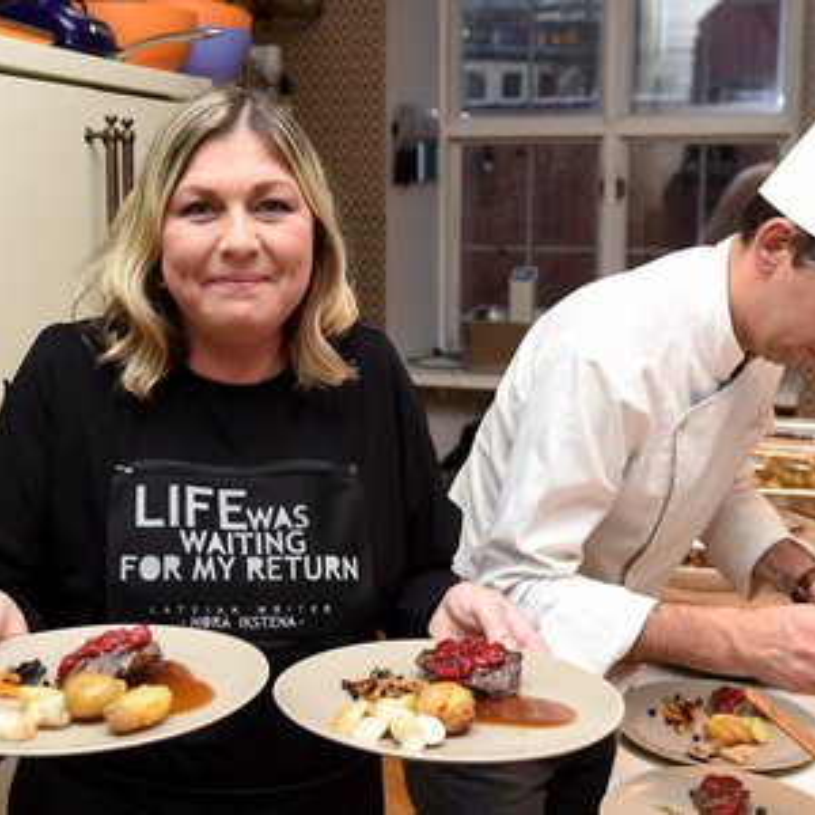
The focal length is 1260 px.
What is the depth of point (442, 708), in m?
1.085
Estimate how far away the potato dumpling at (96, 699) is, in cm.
107.7
